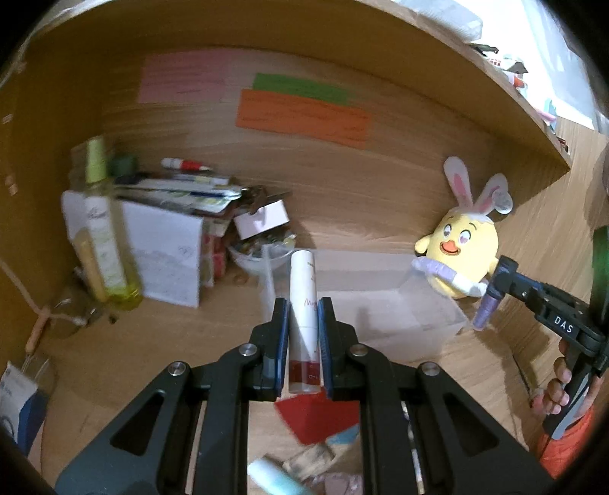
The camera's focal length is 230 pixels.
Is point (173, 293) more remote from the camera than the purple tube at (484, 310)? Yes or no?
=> Yes.
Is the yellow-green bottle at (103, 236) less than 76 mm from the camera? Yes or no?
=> No.
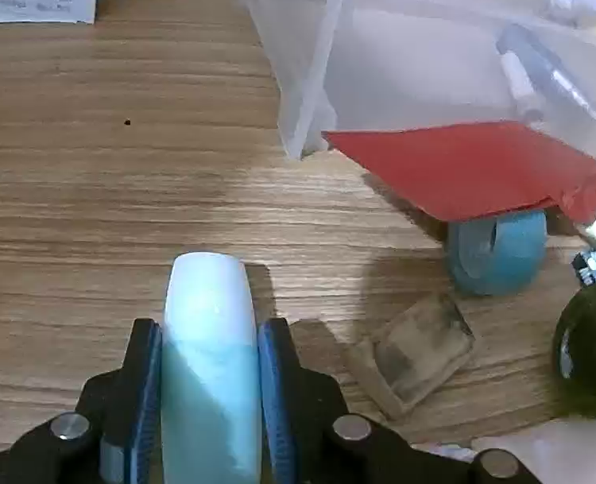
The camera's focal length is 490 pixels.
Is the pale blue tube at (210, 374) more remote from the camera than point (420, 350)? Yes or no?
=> No.
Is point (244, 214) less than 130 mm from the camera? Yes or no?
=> No.
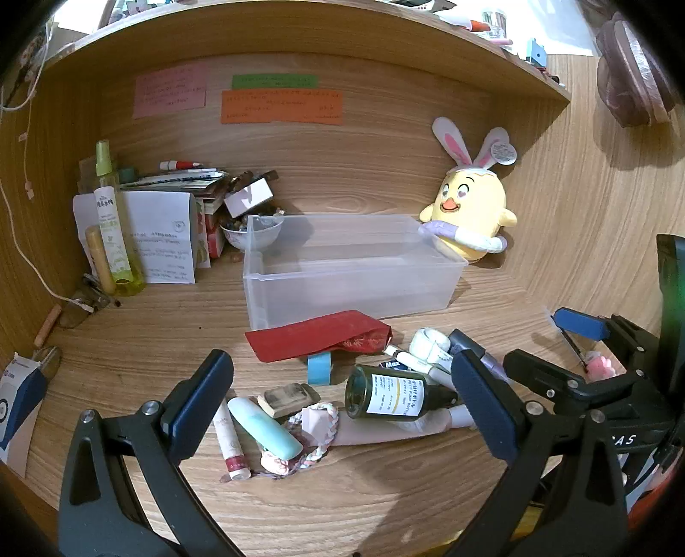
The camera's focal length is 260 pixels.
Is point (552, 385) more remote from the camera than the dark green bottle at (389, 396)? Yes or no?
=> No.
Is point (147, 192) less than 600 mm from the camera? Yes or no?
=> Yes.
